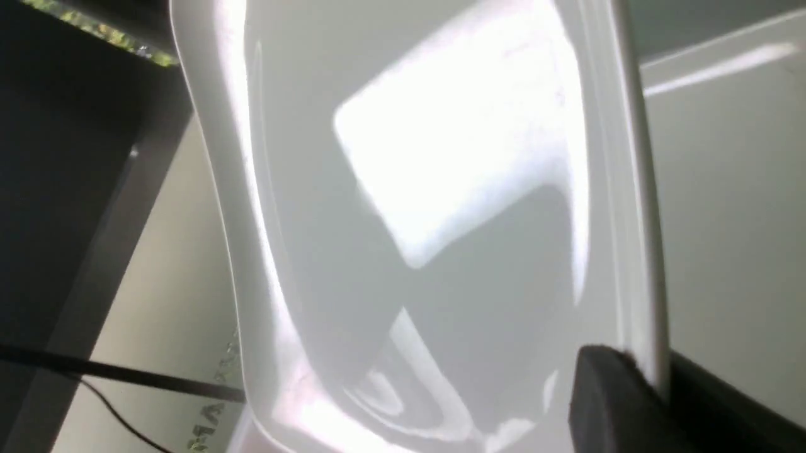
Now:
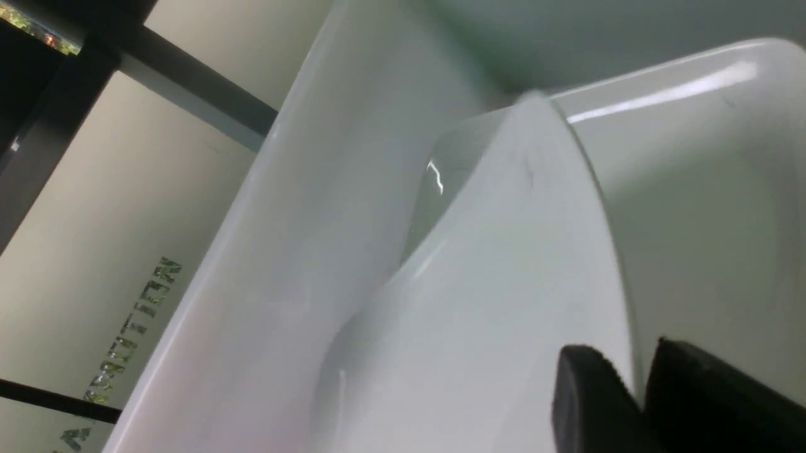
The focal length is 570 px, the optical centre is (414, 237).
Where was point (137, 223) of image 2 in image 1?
hidden
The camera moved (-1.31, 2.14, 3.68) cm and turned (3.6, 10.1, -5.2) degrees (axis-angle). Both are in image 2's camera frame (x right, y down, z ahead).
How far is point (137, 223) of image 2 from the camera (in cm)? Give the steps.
Same point in image 1: hidden, so can't triangulate
Estimated depth ~ 72.5 cm
